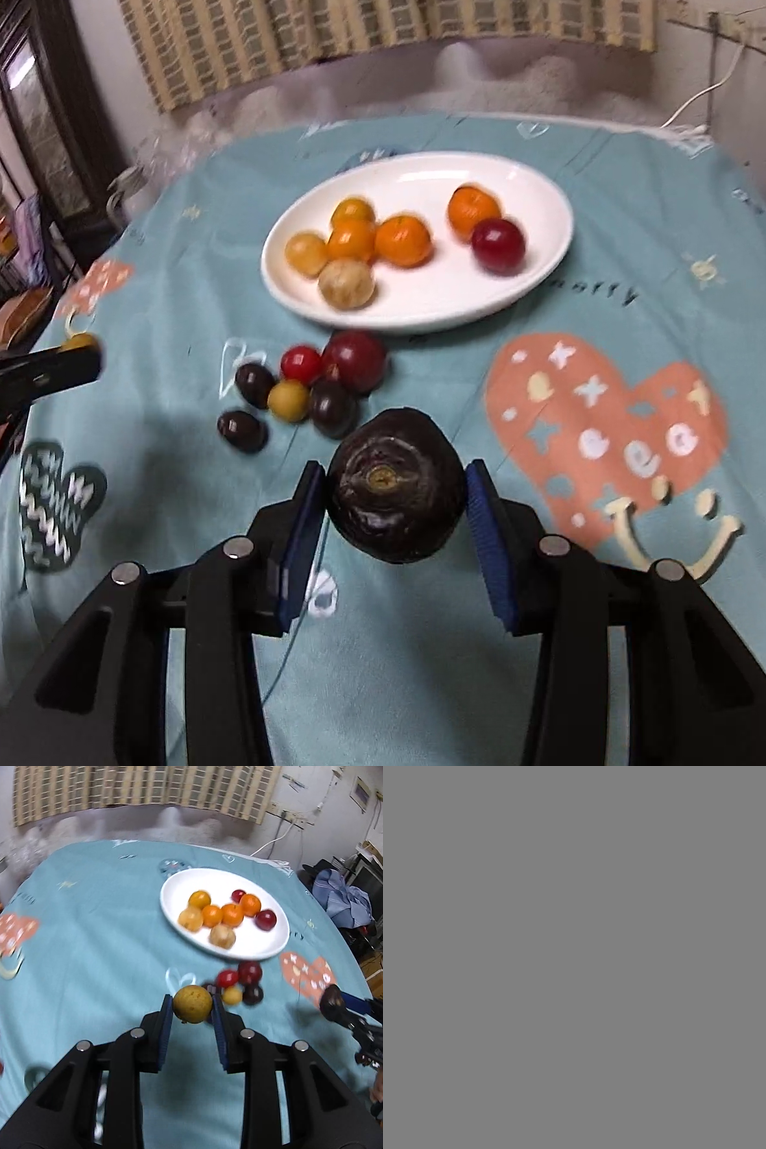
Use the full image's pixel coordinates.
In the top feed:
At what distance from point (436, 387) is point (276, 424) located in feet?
0.337

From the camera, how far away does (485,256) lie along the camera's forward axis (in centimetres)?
26.0

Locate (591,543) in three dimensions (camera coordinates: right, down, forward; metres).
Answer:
(0.099, 0.078, 0.160)

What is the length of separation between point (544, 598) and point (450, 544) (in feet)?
0.402

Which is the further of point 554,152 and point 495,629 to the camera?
point 554,152

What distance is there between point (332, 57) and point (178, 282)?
757 mm

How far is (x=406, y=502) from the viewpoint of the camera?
0.109 m

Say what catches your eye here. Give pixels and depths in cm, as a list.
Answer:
- dark purple round fruit (397, 486): 11.1 cm
- white oval plate (532, 185): 30.4 cm
- red plum (498, 244): 25.2 cm

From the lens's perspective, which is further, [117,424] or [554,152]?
[554,152]

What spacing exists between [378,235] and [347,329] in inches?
3.83

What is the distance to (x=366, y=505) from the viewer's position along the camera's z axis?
0.111 metres

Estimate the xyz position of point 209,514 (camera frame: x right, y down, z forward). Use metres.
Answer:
(-0.106, 0.080, 0.219)

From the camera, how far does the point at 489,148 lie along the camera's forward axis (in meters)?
0.411

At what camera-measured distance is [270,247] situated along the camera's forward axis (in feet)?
1.048

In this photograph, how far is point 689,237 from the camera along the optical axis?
253 mm

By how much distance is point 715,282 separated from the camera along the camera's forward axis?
0.220m

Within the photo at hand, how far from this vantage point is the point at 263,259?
0.305 meters

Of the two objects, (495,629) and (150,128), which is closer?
(495,629)
